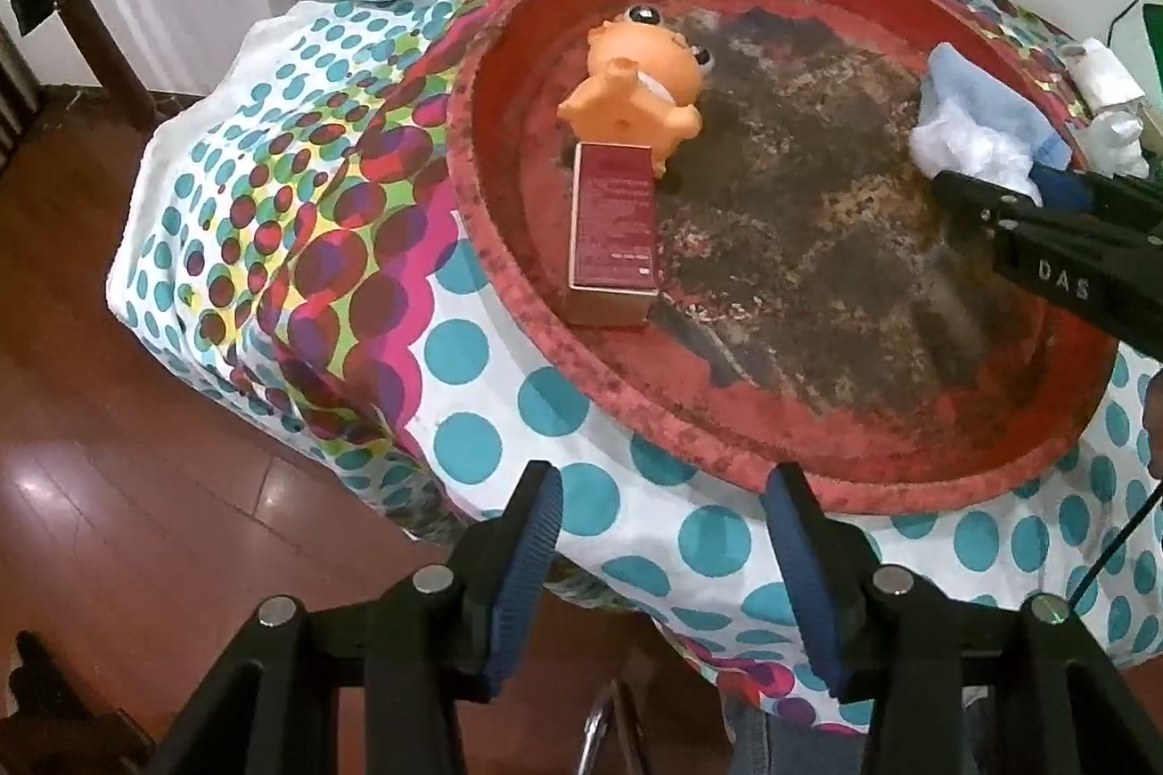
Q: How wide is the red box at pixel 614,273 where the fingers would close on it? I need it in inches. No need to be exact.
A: 1 inch
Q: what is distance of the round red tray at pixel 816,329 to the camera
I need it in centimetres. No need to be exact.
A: 20 centimetres
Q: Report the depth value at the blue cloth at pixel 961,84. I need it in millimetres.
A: 235 millimetres
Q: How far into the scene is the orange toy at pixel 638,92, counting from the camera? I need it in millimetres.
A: 181 millimetres
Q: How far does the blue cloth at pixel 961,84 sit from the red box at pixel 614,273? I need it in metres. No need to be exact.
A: 0.21 metres
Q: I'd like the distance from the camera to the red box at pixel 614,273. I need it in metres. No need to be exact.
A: 0.17 metres
